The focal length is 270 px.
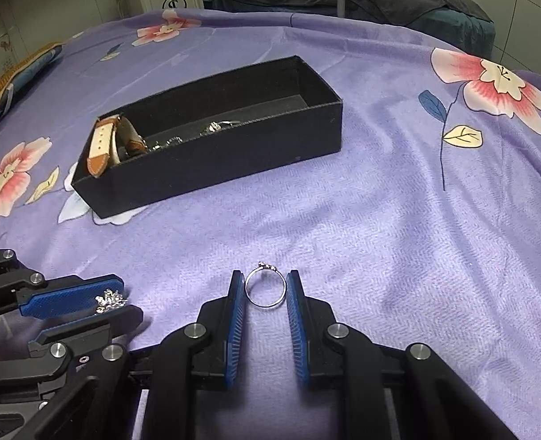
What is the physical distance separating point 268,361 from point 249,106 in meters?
0.22

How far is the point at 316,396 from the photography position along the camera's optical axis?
10.1cm

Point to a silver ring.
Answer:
(265, 288)

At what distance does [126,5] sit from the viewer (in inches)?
38.52

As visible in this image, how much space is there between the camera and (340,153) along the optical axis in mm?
190

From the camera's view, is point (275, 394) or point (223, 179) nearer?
point (275, 394)

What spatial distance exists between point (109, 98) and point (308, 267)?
356 millimetres

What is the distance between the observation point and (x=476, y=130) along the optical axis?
184mm

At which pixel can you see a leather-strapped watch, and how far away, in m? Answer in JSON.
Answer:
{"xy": [105, 147], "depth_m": 0.152}

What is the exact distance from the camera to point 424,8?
472mm

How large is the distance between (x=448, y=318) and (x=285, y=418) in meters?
0.09

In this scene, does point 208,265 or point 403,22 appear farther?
point 403,22

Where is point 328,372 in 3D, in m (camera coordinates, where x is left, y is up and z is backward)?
(-0.017, -0.044, -0.068)

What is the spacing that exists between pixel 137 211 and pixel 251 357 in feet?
0.44

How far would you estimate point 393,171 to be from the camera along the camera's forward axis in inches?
6.45

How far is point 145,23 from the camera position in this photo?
1.616 feet

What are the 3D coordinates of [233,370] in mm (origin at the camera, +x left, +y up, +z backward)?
(11, -45, -73)

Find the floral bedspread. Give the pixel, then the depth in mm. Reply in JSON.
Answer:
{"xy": [375, 210], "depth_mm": 152}

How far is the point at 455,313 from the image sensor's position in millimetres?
102

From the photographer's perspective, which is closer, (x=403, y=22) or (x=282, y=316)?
(x=282, y=316)
